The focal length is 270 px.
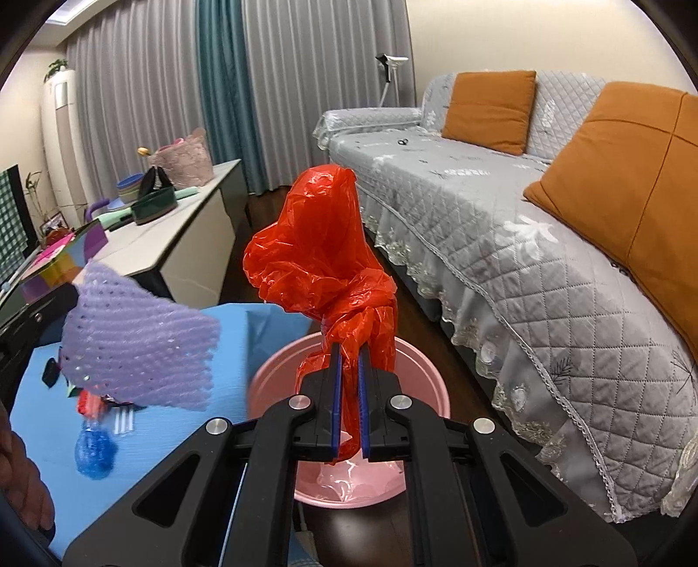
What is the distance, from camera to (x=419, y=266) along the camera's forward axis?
0.628 meters

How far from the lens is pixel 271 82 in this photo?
1.536 m

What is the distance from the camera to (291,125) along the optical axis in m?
1.786

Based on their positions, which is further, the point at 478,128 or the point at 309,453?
the point at 478,128

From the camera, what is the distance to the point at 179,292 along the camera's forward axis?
421 mm

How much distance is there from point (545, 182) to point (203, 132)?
41.19 inches

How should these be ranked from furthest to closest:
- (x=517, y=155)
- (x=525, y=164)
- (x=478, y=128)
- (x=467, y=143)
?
(x=467, y=143)
(x=478, y=128)
(x=517, y=155)
(x=525, y=164)

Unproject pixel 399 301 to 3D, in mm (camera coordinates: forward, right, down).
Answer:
(832, 160, 46)

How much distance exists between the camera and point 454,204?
1.460ft

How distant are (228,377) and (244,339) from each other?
0.212 feet

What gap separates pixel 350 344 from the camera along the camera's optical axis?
0.114 m

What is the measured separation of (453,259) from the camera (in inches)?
18.52

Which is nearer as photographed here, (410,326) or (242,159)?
(410,326)

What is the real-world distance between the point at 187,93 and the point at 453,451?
2376 millimetres

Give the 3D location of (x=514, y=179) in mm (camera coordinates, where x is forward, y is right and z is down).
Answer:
(500, 383, -249)

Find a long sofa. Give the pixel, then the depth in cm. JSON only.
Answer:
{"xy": [501, 227], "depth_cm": 34.1}

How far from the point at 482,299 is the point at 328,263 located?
0.368 m

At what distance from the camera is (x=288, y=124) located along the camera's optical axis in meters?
1.777
